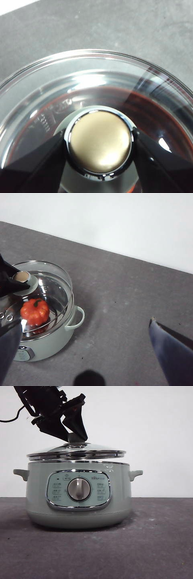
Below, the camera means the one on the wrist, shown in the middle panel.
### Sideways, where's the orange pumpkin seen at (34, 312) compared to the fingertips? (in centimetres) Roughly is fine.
left: 14 cm

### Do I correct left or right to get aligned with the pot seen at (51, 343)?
left

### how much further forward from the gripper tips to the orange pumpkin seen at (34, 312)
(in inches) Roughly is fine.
around 13 in

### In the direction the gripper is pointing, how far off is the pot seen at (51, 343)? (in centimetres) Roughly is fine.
around 26 cm

